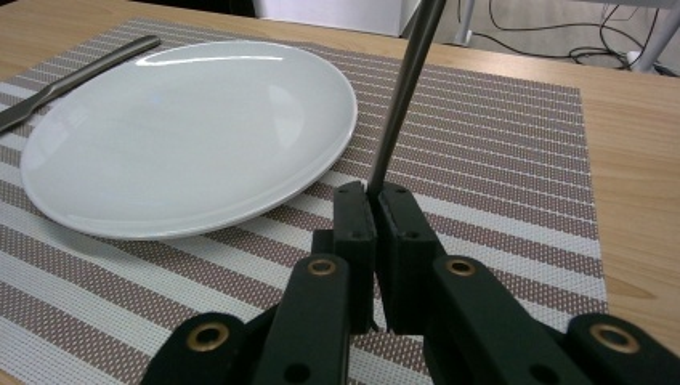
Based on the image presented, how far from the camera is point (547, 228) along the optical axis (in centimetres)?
17.6

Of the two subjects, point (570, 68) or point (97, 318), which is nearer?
point (97, 318)

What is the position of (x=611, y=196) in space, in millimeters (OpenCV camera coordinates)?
(149, 2, 189)

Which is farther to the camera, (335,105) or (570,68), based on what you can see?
(570,68)

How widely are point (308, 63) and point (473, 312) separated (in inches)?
9.65

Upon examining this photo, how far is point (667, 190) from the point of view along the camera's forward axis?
0.627 ft

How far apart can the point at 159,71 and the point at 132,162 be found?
0.335 feet

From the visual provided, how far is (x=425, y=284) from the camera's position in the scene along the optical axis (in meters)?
0.08

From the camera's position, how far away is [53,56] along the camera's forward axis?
0.32 metres

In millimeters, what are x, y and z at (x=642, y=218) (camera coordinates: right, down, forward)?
(156, 14, 178)

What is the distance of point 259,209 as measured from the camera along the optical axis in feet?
0.54

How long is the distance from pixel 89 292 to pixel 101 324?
19mm

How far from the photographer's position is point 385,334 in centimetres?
13.9

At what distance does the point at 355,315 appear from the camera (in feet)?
0.26

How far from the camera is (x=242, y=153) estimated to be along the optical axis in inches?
8.49

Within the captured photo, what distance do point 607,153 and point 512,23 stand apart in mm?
1983

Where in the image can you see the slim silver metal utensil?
(403, 89)
